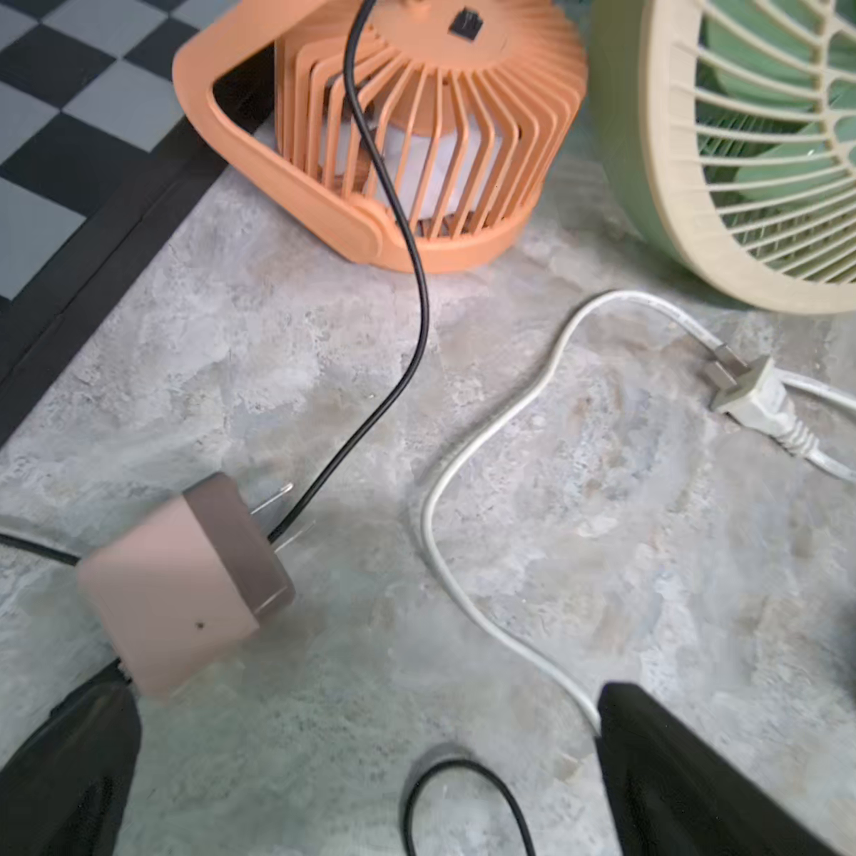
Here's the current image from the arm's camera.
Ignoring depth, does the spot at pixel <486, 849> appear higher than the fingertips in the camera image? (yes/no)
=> No.
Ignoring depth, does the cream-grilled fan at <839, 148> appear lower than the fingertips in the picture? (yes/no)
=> No.
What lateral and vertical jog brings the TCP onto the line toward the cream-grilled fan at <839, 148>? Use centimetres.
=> 16.3 centimetres right and 9.6 centimetres up to line up with the cream-grilled fan at <839, 148>.
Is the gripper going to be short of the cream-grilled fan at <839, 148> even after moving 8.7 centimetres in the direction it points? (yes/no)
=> yes
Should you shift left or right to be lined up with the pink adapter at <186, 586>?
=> Hmm, left.
